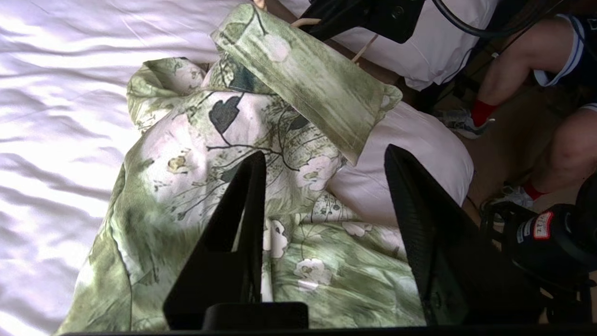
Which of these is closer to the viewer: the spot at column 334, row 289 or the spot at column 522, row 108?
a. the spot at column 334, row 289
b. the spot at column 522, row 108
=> a
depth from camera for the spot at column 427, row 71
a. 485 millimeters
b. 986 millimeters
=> b
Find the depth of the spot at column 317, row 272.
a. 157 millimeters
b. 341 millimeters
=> b
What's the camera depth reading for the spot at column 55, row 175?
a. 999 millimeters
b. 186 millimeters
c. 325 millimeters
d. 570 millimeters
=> c
